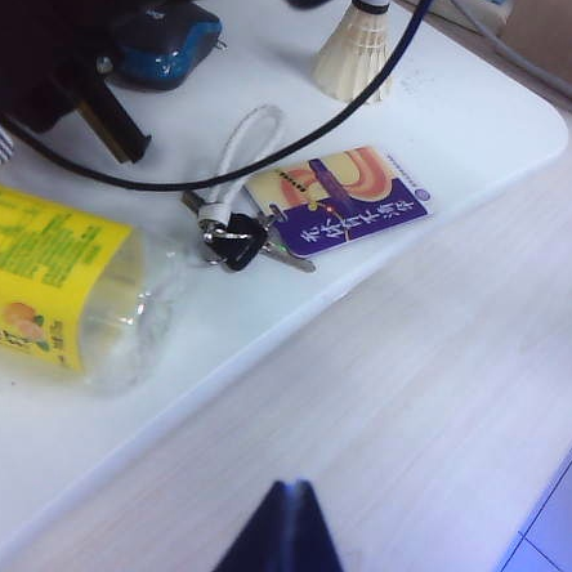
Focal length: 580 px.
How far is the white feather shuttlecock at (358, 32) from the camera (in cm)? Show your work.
Physical size ~ 3.6 cm
Edge pixels: (340, 22), (387, 47)
Apparent size = sqrt((387 - 340)**2 + (47 - 22)**2) = 53 px
Distance from the camera = focal length * physical size / apparent size = 580 * 3.6 / 53 = 39.4 cm
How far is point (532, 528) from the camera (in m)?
1.086
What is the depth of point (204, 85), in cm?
40.1
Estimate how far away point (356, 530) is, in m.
0.295
